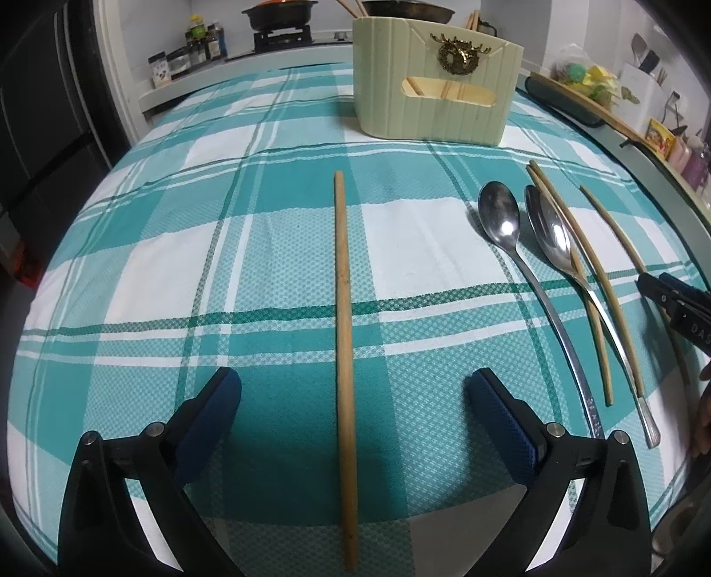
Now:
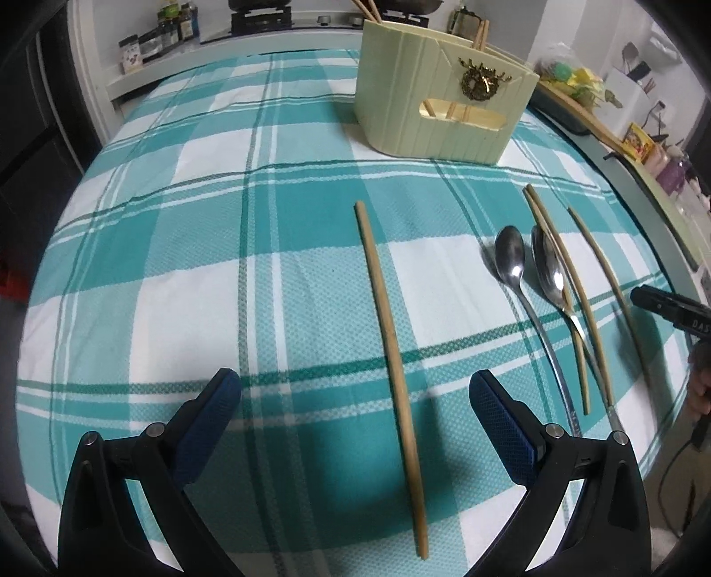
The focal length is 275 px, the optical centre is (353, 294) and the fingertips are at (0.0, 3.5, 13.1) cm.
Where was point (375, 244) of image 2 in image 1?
[346, 204]
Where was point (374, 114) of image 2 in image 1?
[363, 100]
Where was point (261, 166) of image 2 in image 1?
[256, 152]
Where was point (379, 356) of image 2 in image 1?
[328, 304]
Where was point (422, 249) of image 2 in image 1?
[397, 209]
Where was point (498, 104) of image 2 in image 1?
[483, 78]
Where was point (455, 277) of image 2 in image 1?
[432, 234]
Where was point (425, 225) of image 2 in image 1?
[404, 190]
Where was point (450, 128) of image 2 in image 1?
[438, 106]
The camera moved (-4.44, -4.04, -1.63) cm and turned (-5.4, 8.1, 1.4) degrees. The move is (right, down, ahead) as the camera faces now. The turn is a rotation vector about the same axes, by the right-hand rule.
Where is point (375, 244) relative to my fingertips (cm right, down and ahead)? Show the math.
In image 1: (346, 204)
Lens distortion: small
With the camera's turn undone = (346, 204) rotated by (5.4, -8.1, -1.4) degrees = (303, 173)
Disparity in x = 303 - 375 = -72 px
Pixels from centre = 303 - 353 = -50 px
Depth = (focal length * move right - pixels from centre * move ahead) / disparity = (275 * (-4.44) - (-50) * (-1.63)) / (-72) = (-1221 - 81.5) / (-72) = -1302.5 / (-72) = 18.1 cm
Right of the camera = (x - centre x) * depth / focal length = (375 - 353) * 18.1 / 275 = 1.4 cm
Down from the camera = (y - centre y) * depth / focal length = (244 - 294) * 18.1 / 275 = -3.3 cm
Offset = (right, down, depth) - fingertips = (1.4, -3.3, 18.1) - (0.0, 3.5, 13.1) = (1.4, -6.8, 5.0) cm
Between the fingers? no
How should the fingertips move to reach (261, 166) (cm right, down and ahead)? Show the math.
In image 1: (256, 152)
Lens distortion: too large to triangulate
Depth by eye: about 21.2 cm
Right of the camera: about -8.0 cm
Down from the camera: about -11.1 cm
Offset = (right, down, depth) - fingertips = (-8.0, -11.1, 21.2) - (0.0, 3.5, 13.1) = (-8.0, -14.6, 8.1) cm
Between the fingers? no
